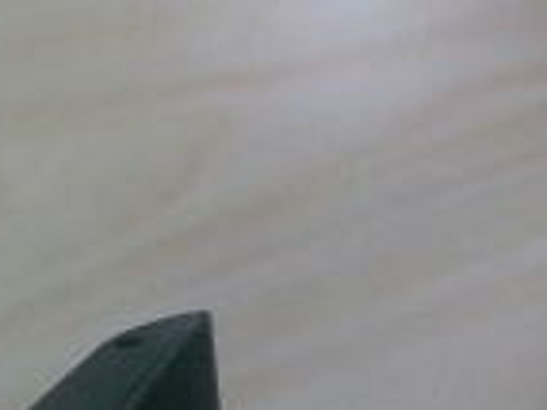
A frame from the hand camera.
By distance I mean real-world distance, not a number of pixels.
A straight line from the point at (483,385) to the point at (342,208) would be 45 millimetres long.
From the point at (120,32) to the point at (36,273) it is 63 millimetres.
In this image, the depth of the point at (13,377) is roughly 145 millimetres.
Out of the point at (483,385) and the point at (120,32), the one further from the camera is the point at (120,32).
